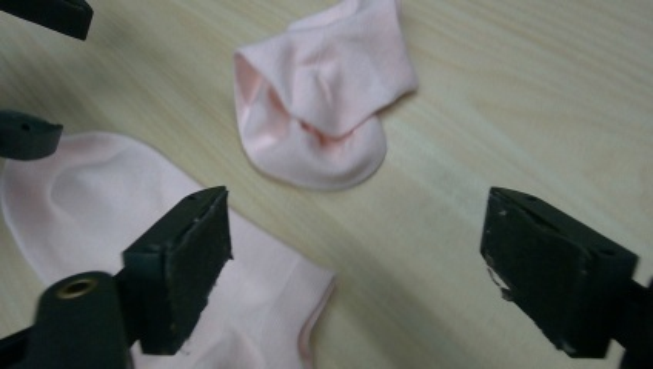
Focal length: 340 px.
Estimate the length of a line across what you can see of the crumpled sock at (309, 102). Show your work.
True size ~ 9.2 cm
Edges: (237, 120), (415, 77)
Apparent size = sqrt((415 - 237)**2 + (120 - 77)**2) = 183 px
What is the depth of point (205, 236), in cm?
8.0
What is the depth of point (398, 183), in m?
0.158
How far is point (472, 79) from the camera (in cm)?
17.3
